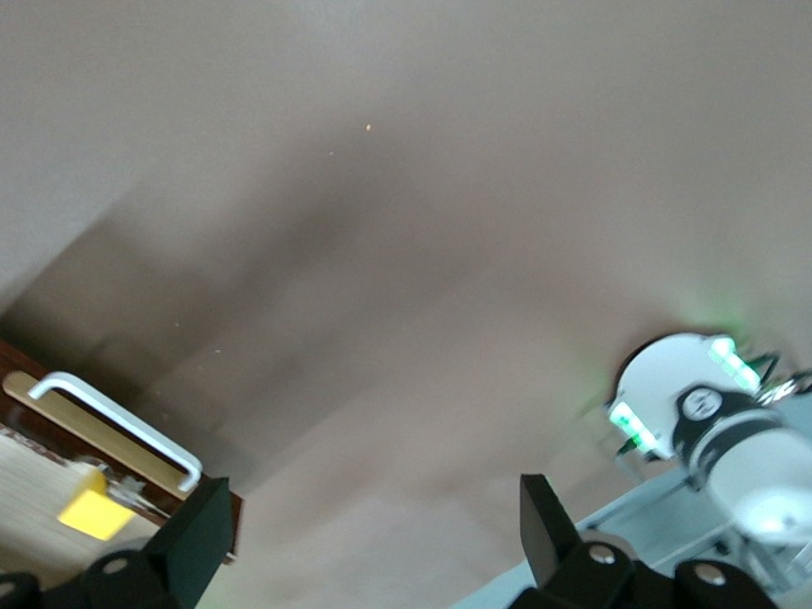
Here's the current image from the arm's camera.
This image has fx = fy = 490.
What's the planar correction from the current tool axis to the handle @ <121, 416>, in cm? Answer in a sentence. To center the handle @ <121, 416> on the tool axis, the gripper moves 24.4 centimetres left and 7.0 centimetres down.
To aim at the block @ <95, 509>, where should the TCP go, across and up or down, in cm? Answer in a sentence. Move the gripper 27.7 centimetres left and 16.1 centimetres down.
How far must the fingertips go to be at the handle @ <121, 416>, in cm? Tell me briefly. approx 36.8 centimetres
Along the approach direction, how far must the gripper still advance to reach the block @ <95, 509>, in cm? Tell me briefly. 27.3 centimetres forward.
